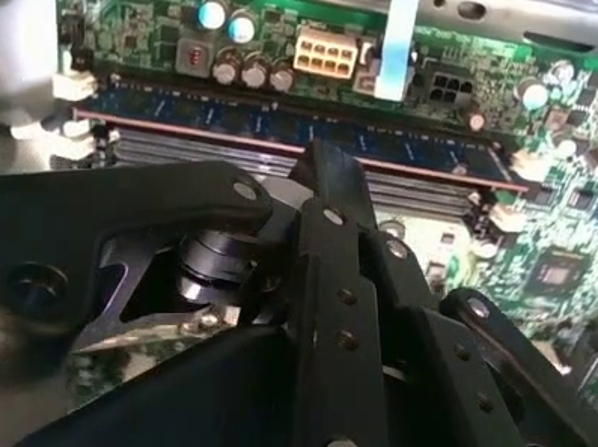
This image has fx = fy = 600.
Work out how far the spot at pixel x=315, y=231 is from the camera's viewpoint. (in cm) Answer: 11.0 cm
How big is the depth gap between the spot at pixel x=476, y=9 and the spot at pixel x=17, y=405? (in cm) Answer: 12.6 cm
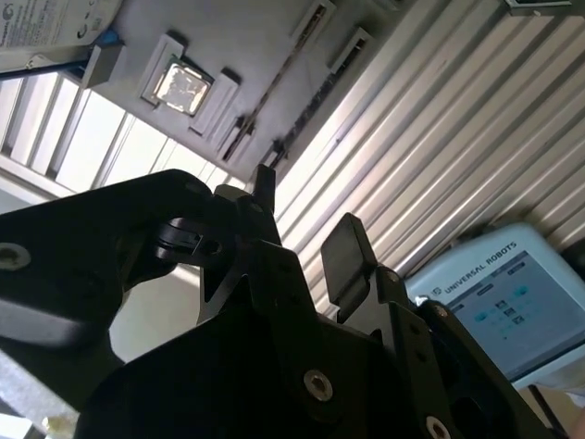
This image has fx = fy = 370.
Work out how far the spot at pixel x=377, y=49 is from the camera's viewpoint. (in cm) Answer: 28.7 cm
